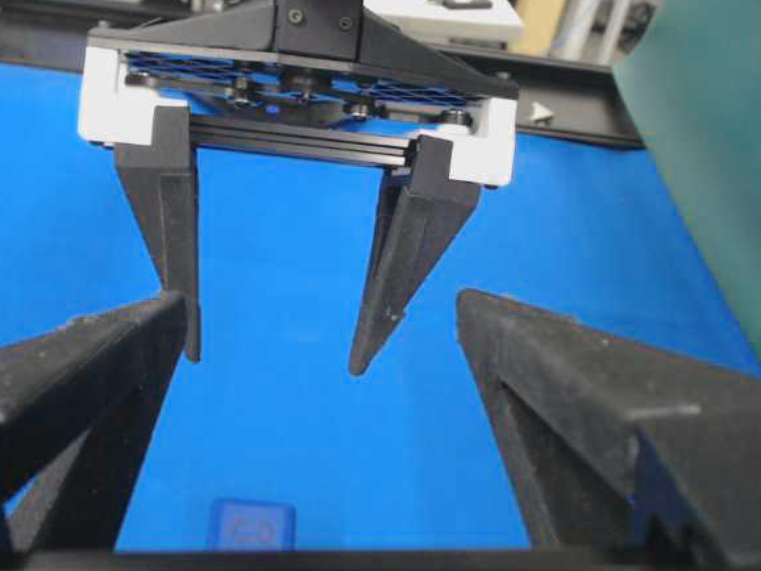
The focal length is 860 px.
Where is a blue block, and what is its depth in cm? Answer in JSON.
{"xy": [244, 526], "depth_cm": 41.7}
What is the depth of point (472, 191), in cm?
25.8
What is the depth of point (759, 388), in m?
0.095
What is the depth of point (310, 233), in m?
0.644
